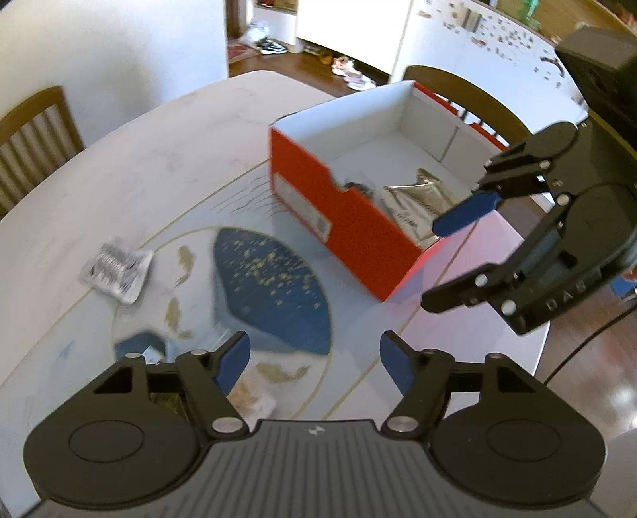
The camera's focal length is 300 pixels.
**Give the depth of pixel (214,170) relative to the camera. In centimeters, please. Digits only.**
39.0

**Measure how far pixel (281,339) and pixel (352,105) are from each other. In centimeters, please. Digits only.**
30.7

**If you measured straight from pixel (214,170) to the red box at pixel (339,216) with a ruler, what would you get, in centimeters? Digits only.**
20.7

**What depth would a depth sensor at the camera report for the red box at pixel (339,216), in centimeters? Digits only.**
29.2

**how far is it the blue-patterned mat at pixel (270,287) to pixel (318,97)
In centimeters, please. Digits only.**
40.0

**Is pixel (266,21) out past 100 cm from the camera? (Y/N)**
Y

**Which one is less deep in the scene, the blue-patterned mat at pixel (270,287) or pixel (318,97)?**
blue-patterned mat at pixel (270,287)

